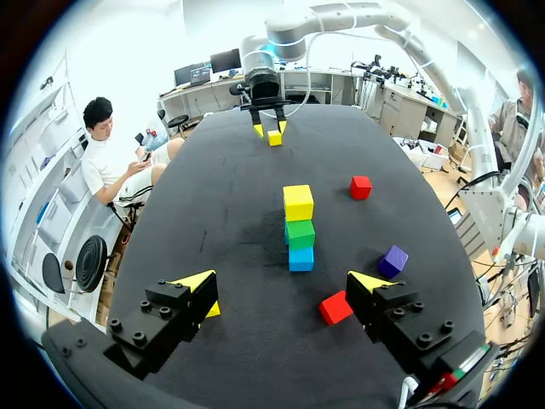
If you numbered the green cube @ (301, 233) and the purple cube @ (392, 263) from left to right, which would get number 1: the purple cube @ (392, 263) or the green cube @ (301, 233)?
the green cube
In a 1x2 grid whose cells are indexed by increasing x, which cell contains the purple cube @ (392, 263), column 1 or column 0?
column 1
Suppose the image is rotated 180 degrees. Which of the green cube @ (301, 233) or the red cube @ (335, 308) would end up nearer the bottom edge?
the green cube
